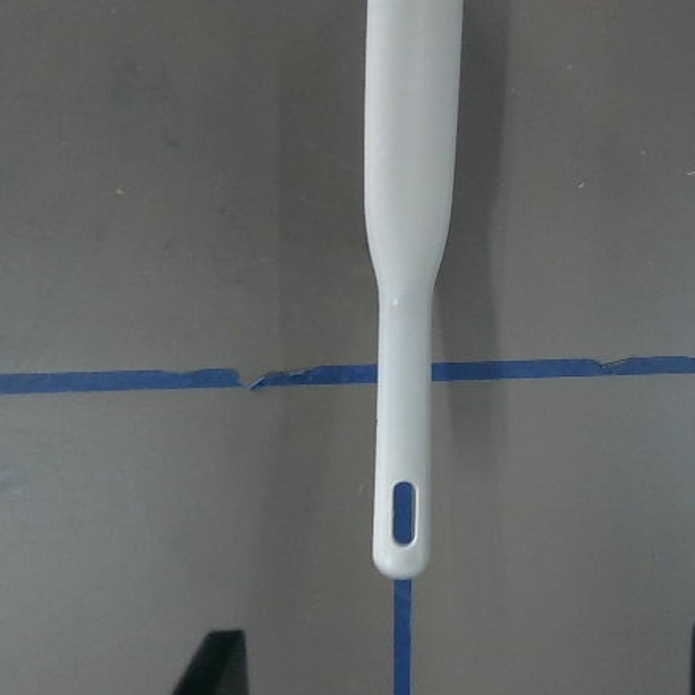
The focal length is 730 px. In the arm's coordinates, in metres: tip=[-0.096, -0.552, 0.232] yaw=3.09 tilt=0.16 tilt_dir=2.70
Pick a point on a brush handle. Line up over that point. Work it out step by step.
Brush handle: pixel (413, 35)
Where the gripper would land: (388, 456)
Gap right in the image ≈ 0.016 m
Gap up in the image ≈ 0.173 m
Image right, in the arm's axes = (cos(yaw), sin(yaw)) = (cos(3.09), sin(3.09)) = (-0.999, 0.052)
Image up, in the arm's axes = (-sin(yaw), cos(yaw)) = (-0.052, -0.999)
Move = gap right × image right + gap up × image up = 0.016 × (-0.999, 0.052) + 0.173 × (-0.052, -0.999) = (-0.025, -0.172) m
Goal = tip + move = (-0.096, -0.552) + (-0.025, -0.172) = (-0.121, -0.724) m
Distance to move = √((-0.025)² + (-0.172)²) = 0.174 m
Lined up already (within 0.02 m)? 0.174 ≥ 0.02, so no
